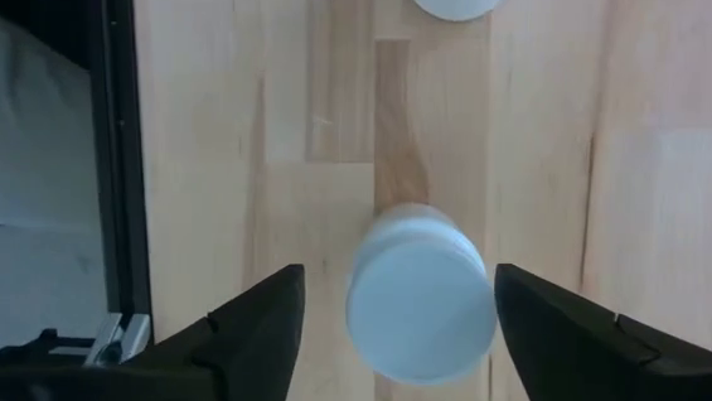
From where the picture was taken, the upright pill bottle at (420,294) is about 4 in away.
